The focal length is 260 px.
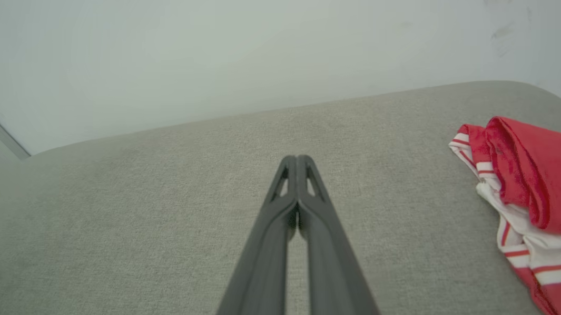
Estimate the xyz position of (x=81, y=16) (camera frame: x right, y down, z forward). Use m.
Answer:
(-0.455, -0.322, 0.579)

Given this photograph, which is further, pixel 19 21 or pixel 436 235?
pixel 19 21

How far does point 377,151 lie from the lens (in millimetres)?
309

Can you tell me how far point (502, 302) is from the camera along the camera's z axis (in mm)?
169

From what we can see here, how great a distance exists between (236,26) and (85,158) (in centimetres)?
40.2

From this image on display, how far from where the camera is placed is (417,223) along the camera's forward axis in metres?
0.226

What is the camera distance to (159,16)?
561 millimetres

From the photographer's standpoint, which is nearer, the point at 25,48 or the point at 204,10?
the point at 204,10

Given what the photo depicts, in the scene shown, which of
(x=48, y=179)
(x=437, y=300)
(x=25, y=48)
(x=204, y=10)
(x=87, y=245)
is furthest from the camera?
(x=25, y=48)

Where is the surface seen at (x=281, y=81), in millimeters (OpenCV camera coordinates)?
(3, -184, 618)

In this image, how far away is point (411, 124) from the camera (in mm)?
339

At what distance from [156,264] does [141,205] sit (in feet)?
0.330

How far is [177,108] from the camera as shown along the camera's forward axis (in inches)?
27.29

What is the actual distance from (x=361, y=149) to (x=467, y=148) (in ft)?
0.378

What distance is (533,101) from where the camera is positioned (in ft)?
1.106

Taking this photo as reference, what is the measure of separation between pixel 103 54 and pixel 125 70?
0.195ft

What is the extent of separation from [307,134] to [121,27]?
52.5 centimetres

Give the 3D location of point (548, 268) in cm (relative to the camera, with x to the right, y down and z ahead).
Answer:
(18.4, 7.8, 16.2)

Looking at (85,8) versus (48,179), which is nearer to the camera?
(48,179)

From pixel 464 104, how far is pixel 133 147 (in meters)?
0.555

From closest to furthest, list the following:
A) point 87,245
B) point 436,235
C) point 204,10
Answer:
point 436,235 → point 87,245 → point 204,10

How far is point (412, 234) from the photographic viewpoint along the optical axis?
0.219 metres

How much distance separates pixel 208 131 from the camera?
461 mm
